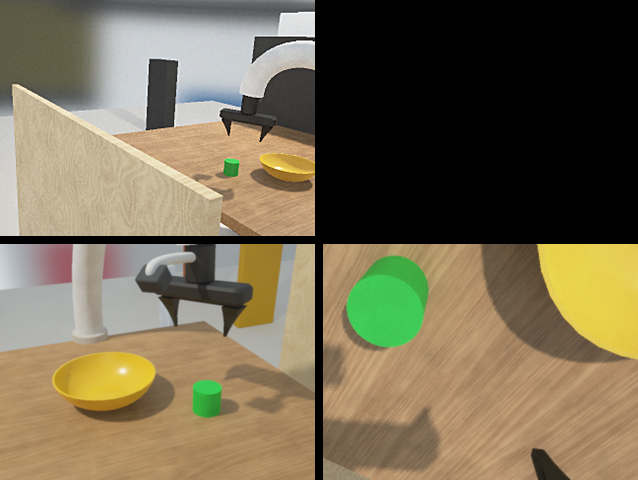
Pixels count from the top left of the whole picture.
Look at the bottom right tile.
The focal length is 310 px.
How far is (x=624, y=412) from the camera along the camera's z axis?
0.978ft

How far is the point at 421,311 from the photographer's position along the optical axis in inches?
7.32

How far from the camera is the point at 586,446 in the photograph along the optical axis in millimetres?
319

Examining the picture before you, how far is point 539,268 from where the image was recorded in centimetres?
22.4

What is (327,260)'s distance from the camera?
0.679 ft

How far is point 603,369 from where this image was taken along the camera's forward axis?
27.2cm

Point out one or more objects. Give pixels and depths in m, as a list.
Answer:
- cylinder (389, 301): 0.181 m

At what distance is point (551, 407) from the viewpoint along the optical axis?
11.44 inches
